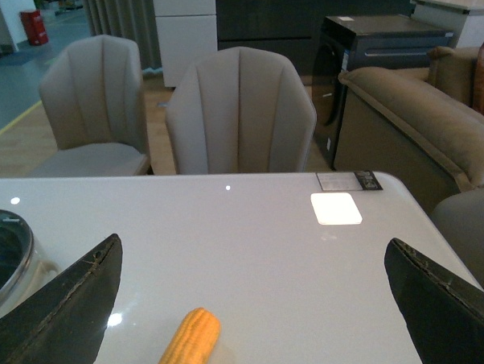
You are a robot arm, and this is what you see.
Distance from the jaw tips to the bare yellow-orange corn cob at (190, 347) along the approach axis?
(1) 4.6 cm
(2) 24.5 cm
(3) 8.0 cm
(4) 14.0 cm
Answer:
4
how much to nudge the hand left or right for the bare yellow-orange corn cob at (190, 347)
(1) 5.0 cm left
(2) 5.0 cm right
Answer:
1
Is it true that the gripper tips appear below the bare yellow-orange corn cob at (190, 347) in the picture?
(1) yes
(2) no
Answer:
2
